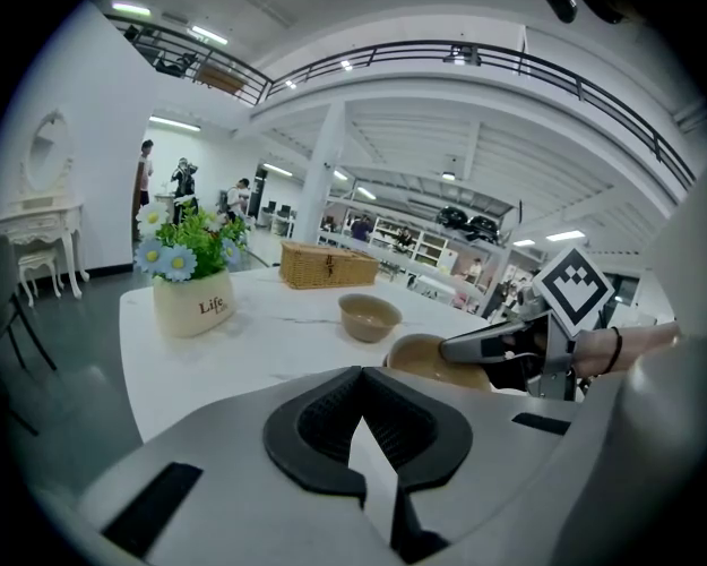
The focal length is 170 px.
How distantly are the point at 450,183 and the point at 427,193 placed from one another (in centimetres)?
62.2

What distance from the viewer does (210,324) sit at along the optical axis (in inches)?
7.86

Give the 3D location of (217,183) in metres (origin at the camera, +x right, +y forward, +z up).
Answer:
(-3.365, 3.244, 2.441)

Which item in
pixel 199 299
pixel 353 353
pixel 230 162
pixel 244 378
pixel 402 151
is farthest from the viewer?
pixel 230 162

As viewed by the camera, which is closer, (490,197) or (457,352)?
(457,352)

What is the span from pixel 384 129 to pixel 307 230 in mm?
2128

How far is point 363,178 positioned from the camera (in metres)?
2.104

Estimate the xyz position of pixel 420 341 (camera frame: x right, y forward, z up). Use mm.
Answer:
(81, 194, -71)

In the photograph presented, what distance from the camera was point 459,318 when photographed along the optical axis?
0.480 meters

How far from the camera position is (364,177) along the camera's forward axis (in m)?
2.032

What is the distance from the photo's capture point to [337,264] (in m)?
0.461

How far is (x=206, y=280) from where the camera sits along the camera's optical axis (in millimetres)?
184

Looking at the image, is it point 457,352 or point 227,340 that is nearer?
point 457,352

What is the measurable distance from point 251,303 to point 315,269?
0.174m

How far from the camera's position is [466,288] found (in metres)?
1.402

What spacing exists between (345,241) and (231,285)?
172.9 centimetres

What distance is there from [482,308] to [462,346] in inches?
57.47

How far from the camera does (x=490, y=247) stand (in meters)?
1.141

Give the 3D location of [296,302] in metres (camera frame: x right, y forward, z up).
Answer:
(-0.119, 0.349, -0.042)

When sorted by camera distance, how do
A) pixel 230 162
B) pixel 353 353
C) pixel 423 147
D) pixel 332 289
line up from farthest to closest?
pixel 230 162 → pixel 423 147 → pixel 332 289 → pixel 353 353

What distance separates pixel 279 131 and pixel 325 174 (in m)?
2.852

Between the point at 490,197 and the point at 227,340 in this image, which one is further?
the point at 490,197

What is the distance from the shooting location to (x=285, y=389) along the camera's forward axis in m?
0.078
